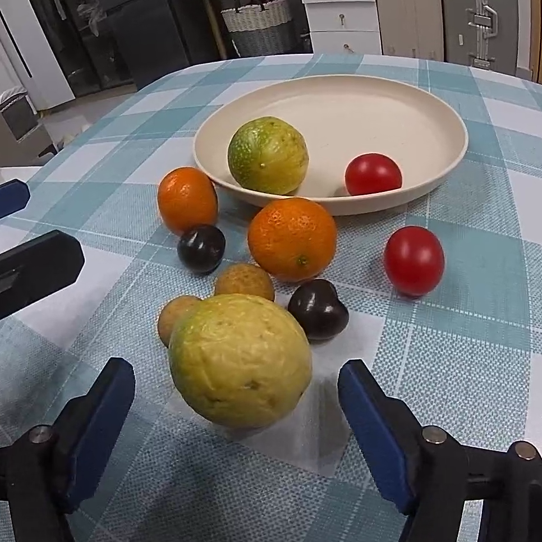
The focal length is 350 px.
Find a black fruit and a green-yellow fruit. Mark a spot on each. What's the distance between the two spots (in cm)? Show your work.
Black fruit: at (317, 305), depth ≈ 13.3 cm
Green-yellow fruit: at (239, 353), depth ≈ 10.1 cm
Difference across the image ≈ 3.3 cm
Depth difference = 13.3 - 10.1 = 3.2 cm
Distance = sqrt(difference across the image^2 + depth difference^2) = sqrt(3.3^2 + 3.2^2) = 4.6 cm
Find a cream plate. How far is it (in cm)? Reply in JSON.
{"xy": [345, 117], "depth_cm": 25.7}
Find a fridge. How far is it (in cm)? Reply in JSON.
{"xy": [164, 23], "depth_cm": 152.9}
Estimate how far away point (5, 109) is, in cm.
121.7
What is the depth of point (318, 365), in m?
0.14
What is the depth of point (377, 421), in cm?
8.2
